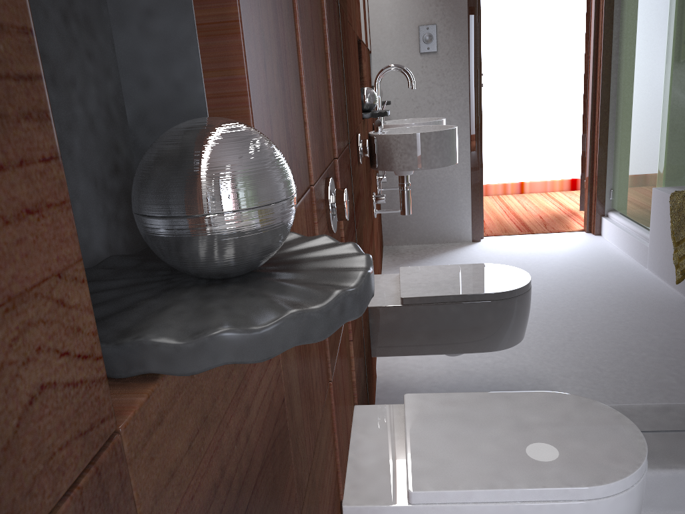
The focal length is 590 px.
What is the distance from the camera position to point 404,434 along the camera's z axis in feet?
3.89

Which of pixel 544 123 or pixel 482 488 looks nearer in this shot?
pixel 482 488

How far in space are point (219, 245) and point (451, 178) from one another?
118 cm

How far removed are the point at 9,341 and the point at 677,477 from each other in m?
1.65

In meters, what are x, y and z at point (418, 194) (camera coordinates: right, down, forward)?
(0.19, -0.15, 1.47)

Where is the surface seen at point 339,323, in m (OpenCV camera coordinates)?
(0.00, 0.04, 0.34)

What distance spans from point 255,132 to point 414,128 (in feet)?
3.64

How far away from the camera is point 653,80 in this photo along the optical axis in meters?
1.35

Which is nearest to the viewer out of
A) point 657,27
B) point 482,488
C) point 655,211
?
point 482,488

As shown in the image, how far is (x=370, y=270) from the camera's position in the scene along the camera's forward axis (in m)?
0.38

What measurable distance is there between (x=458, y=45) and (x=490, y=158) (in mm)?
274

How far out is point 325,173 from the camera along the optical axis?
1.01 m

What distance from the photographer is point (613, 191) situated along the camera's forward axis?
143cm

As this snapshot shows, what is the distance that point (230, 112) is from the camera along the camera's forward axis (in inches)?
21.0

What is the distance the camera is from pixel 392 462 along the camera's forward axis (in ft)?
3.62

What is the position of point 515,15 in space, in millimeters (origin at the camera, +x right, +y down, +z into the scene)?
(390, -545, 1337)

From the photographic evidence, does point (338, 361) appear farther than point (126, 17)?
Yes

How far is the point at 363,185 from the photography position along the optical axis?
1.47m

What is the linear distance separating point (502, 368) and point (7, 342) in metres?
1.52

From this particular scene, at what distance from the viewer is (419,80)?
139cm

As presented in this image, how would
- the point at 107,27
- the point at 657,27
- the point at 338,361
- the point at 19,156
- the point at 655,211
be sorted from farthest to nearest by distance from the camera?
1. the point at 655,211
2. the point at 657,27
3. the point at 338,361
4. the point at 107,27
5. the point at 19,156

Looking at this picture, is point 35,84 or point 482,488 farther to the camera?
point 482,488

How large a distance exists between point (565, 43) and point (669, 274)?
63 cm
